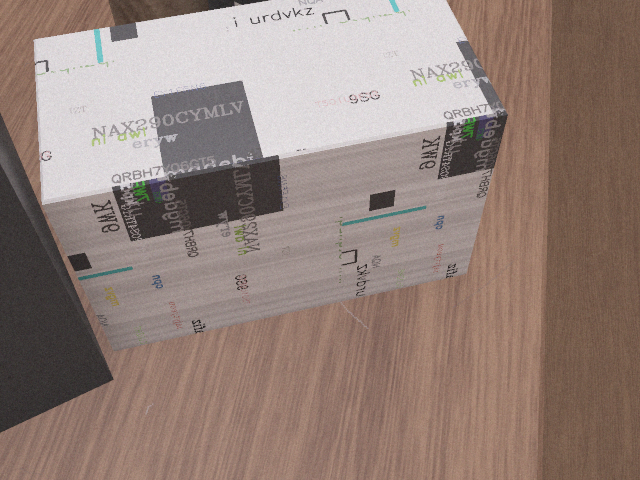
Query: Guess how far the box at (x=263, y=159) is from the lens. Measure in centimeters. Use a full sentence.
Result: The box at (x=263, y=159) has a depth from the camera of 20.1cm.
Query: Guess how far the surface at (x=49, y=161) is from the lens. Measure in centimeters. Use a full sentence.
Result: The surface at (x=49, y=161) has a depth from the camera of 20.1cm.
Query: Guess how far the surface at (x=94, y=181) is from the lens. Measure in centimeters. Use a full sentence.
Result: The surface at (x=94, y=181) has a depth from the camera of 19.7cm.
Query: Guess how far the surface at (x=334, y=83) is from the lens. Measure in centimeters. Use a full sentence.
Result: The surface at (x=334, y=83) has a depth from the camera of 21.7cm.
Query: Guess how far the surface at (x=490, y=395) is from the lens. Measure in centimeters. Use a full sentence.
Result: The surface at (x=490, y=395) has a depth from the camera of 24.9cm.
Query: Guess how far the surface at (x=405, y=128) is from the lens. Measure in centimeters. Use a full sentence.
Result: The surface at (x=405, y=128) has a depth from the camera of 20.7cm.
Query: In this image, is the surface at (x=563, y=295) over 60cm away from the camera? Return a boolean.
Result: True
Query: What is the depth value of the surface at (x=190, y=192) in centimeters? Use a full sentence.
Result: The scene depth at the surface at (x=190, y=192) is 20.4cm.
